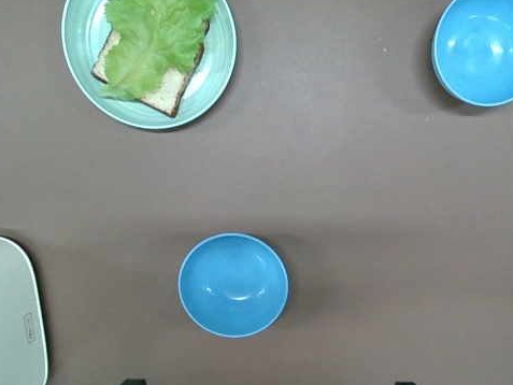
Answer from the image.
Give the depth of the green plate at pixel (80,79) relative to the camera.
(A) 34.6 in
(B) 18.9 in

(B)

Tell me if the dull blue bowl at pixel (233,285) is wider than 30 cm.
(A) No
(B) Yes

(A)

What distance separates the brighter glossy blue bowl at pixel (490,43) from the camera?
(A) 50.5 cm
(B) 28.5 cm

(A)

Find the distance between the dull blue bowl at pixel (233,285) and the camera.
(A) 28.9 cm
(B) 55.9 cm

(B)

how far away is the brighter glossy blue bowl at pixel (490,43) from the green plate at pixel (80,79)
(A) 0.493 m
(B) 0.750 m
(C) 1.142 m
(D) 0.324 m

(A)

